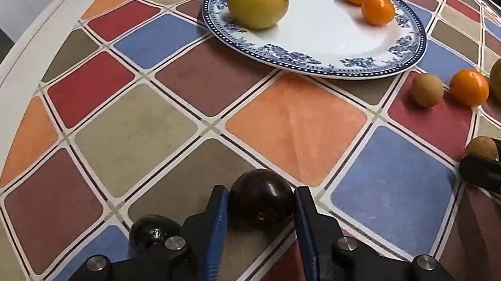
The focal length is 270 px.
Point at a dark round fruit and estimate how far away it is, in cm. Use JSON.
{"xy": [260, 200], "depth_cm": 10.7}
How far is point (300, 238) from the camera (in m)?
0.094
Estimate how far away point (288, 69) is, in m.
0.175
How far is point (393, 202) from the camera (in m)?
0.132
